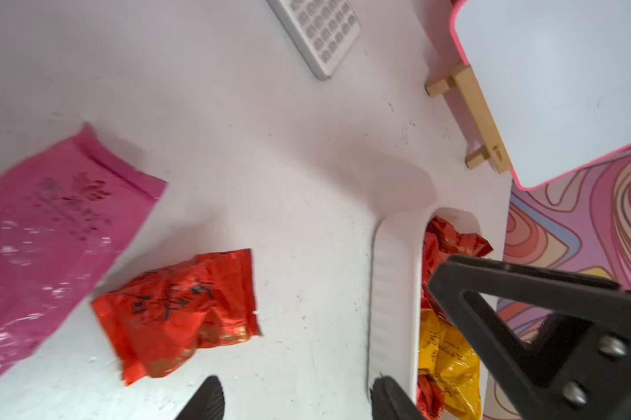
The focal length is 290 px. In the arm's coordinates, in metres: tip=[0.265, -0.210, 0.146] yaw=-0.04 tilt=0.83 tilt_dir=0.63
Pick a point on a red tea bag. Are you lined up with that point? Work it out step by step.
Red tea bag: at (177, 312)
Spot straight below the gripper: (188, 323)
Error right in the picture ≈ -0.005 m
Error up in the picture ≈ 0.006 m
Picture right, in the arm's axes = (cos(yaw), sin(yaw)) = (cos(-0.04), sin(-0.04)) = (0.999, -0.040)
Picture up, in the arm's axes = (-sin(yaw), cos(yaw)) = (0.040, 0.999)
Move = error right · picture right + error up · picture up = -0.005 · (0.999, -0.040) + 0.006 · (0.040, 0.999) = (-0.005, 0.006) m
Target = tip + move = (0.265, -0.210) + (-0.005, 0.006) = (0.260, -0.204) m
Distance to move = √((-0.005)² + 0.006²) = 0.008 m
Lined up (within 0.02 m)? 0.008 < 0.02, so yes
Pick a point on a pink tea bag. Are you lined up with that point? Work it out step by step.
Pink tea bag: at (8, 269)
Spot straight below the gripper: (188, 323)
Error right in the picture ≈ -0.075 m
Error up in the picture ≈ 0.034 m
Picture right, in the arm's axes = (cos(yaw), sin(yaw)) = (cos(-0.04), sin(-0.04)) = (0.999, -0.040)
Picture up, in the arm's axes = (-sin(yaw), cos(yaw)) = (0.040, 0.999)
Move = error right · picture right + error up · picture up = -0.075 · (0.999, -0.040) + 0.034 · (0.040, 0.999) = (-0.074, 0.037) m
Target = tip + move = (0.265, -0.210) + (-0.074, 0.037) = (0.191, -0.173) m
Distance to move = √((-0.074)² + 0.037²) = 0.083 m
Lined up (within 0.02 m)? 0.083 ≥ 0.02, so no
